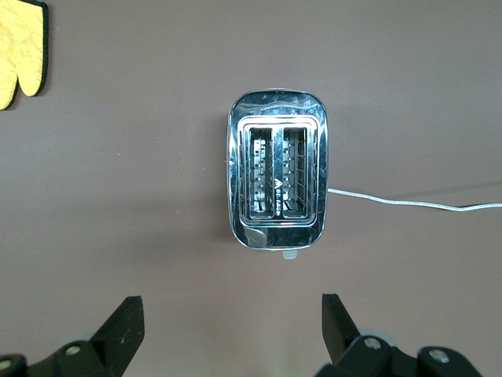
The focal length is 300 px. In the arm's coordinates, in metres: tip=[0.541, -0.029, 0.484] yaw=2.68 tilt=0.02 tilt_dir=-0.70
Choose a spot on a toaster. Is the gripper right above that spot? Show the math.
Toaster: at (276, 181)
Where the gripper would land: (247, 205)
Offset right in the image ≈ 0.045 m
Offset up in the image ≈ 0.038 m
Image right, in the arm's axes = (cos(yaw), sin(yaw)) = (cos(2.68), sin(2.68)) = (-0.895, 0.445)
Image up, in the arm's axes = (-sin(yaw), cos(yaw)) = (-0.445, -0.895)
Move = offset right × image right + offset up × image up = 0.045 × (-0.895, 0.445) + 0.038 × (-0.445, -0.895) = (-0.057, -0.014) m
Goal = tip + move = (0.541, -0.029) + (-0.057, -0.014) = (0.484, -0.043) m
Length of the move = √((-0.057)² + (-0.014)²) = 0.059 m
Lined up (within 0.02 m)? 0.059 ≥ 0.02, so no
